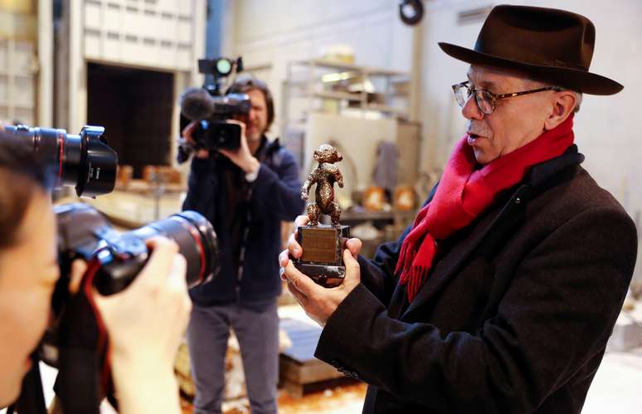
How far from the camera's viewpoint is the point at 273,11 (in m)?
10.2

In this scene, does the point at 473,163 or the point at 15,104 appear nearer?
the point at 473,163

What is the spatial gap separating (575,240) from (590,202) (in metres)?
0.08

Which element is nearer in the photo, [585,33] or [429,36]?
[585,33]

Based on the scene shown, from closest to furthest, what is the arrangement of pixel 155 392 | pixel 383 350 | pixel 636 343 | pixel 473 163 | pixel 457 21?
pixel 155 392, pixel 383 350, pixel 473 163, pixel 636 343, pixel 457 21

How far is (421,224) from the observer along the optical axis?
136cm

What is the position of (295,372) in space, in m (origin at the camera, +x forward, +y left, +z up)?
(3.46, 0.14, -0.94)

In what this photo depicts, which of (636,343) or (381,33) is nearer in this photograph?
(636,343)

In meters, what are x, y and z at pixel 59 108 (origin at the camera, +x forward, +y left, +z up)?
(7.62, 3.27, 1.23)

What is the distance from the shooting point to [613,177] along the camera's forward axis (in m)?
5.67

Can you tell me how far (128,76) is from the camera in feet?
44.7

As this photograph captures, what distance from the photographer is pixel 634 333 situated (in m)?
4.28

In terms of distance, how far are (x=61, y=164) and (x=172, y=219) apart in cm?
52

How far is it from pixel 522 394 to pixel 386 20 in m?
7.58

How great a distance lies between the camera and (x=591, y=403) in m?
3.21

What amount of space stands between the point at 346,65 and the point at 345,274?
608 cm

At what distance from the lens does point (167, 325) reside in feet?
2.32

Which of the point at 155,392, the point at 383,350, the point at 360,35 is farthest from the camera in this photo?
the point at 360,35

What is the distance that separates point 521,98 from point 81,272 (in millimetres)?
931

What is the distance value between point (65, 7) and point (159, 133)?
5183 millimetres

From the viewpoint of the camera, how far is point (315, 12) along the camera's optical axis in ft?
30.4

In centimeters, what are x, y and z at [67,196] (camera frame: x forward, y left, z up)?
(648, 269, 11)

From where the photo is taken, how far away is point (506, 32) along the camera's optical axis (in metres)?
1.26
